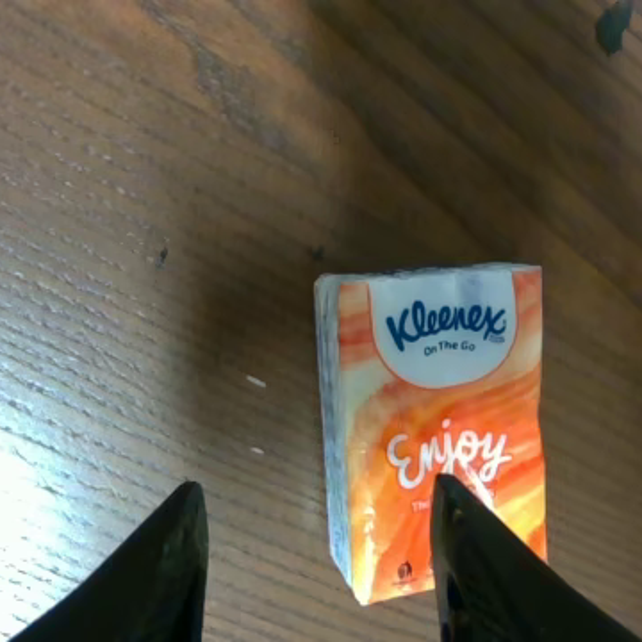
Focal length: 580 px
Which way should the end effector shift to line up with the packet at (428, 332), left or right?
right
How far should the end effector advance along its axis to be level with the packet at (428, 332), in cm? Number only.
4.3
